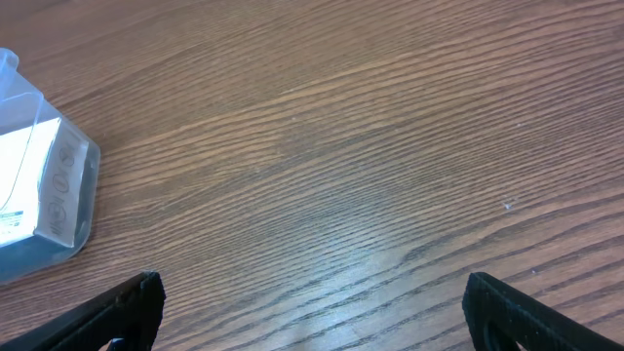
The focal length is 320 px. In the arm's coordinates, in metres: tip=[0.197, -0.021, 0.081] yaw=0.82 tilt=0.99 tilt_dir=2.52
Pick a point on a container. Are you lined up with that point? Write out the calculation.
Container: pixel (49, 152)
Where the gripper would land if it went straight down: (340, 325)
Error right in the image ~ -0.206 m
Error up in the image ~ 0.112 m
Image right, in the arm's axes = (cos(yaw), sin(yaw)) = (cos(0.82), sin(0.82)) = (0.682, 0.731)
Image up, in the arm's axes = (-sin(yaw), cos(yaw)) = (-0.731, 0.682)
Move = error right * image right + error up * image up = -0.206 * (0.682, 0.731) + 0.112 * (-0.731, 0.682) = (-0.222, -0.074) m
Goal = tip + move = (0.197, -0.021) + (-0.222, -0.074) = (-0.025, -0.095) m
Length of the move = sqrt((-0.222)**2 + (-0.074)**2) = 0.234 m
Lined up (within 0.02 m)? 0.234 >= 0.02, so no
